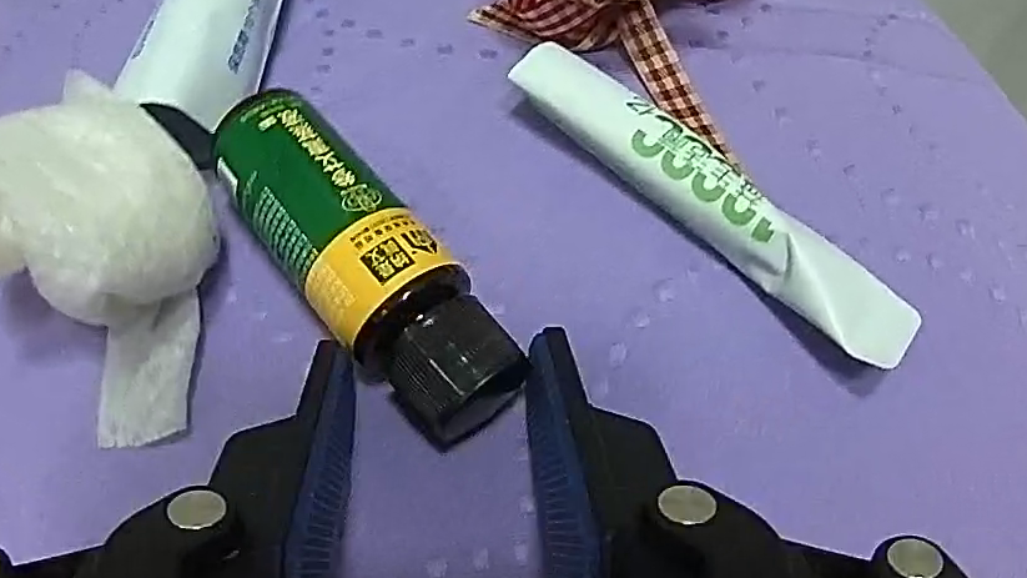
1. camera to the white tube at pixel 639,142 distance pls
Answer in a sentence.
The distance between the lens and the white tube at pixel 639,142 is 14.2 centimetres.
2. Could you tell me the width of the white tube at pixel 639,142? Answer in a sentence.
The real width of the white tube at pixel 639,142 is roughly 1.4 centimetres.
